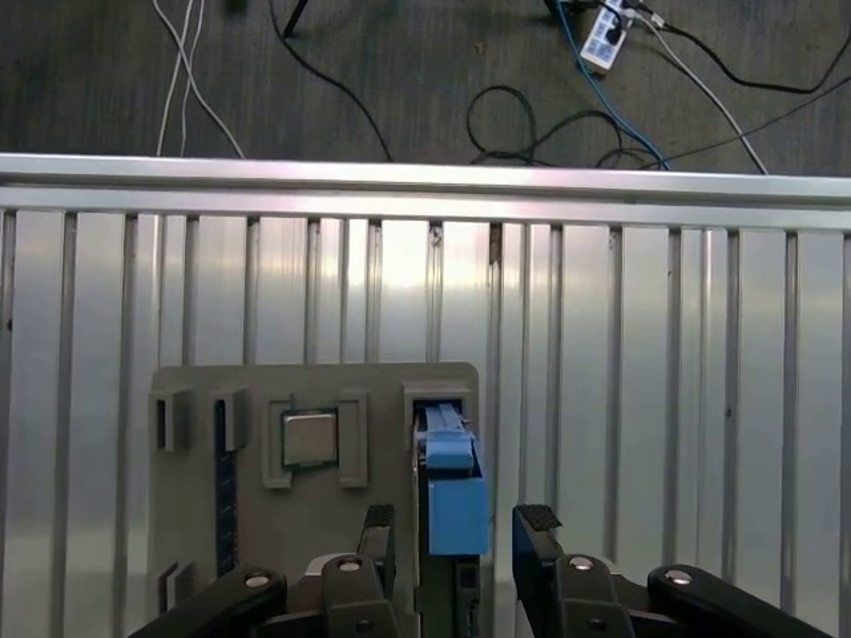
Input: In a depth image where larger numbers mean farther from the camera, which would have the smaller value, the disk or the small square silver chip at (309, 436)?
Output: the disk
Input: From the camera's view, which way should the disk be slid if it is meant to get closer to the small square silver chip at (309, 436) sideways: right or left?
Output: left
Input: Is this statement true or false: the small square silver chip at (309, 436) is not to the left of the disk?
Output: false
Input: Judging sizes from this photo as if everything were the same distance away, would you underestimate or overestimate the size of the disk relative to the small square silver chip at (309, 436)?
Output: overestimate
